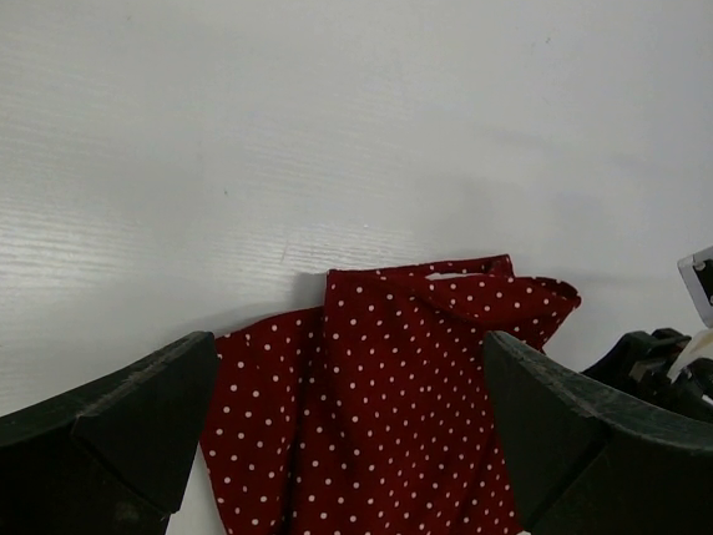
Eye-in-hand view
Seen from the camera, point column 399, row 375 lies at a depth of 30.6 cm.
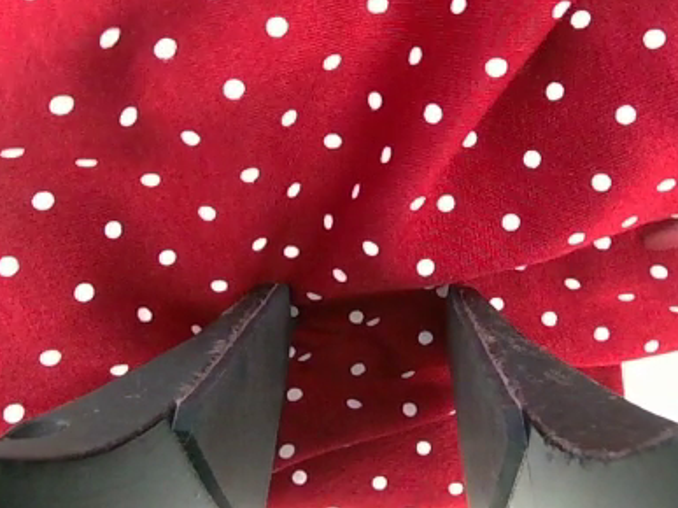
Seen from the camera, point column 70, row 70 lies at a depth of 12.9 cm.
